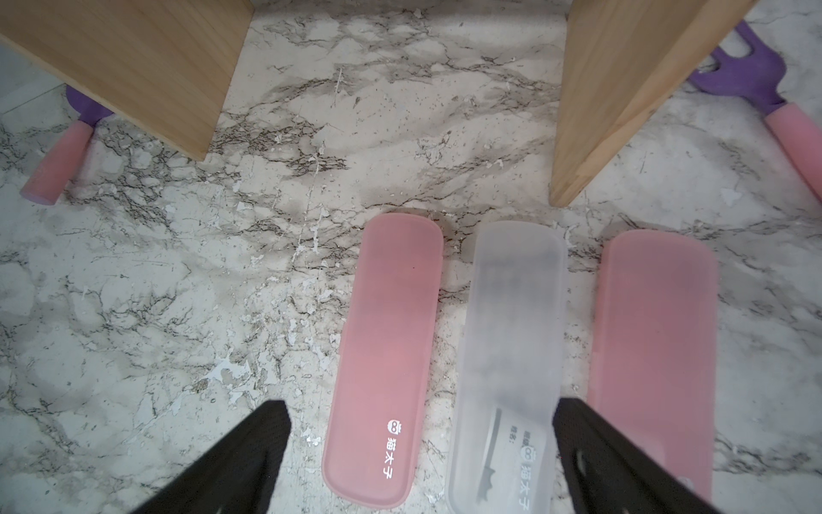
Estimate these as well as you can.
How far away from the fingertips is the pink case near (x=375, y=423), in cm?
16.0 centimetres.
How far away from the fingertips is the purple fork near (x=749, y=76), in cm?
38.4 centimetres.
